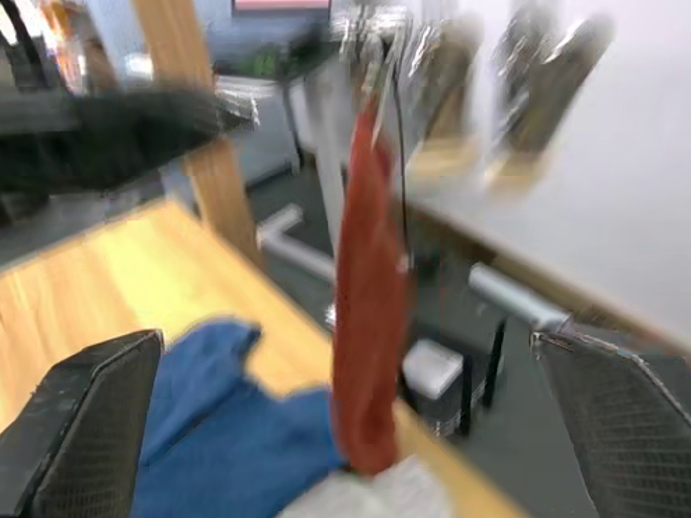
[INFO] distant one of the point at (293, 345), the point at (242, 229): point at (242, 229)
[INFO] the point at (119, 288) depth estimate (cm): 50
[INFO] farther object (the point at (264, 450) | the point at (101, 391)): point at (264, 450)
[INFO] depth of the point at (628, 465) (cm): 8
[INFO] measured depth of the point at (106, 155) (cm): 14
[INFO] measured distance the point at (293, 345) to the point at (264, 450) (cm): 10
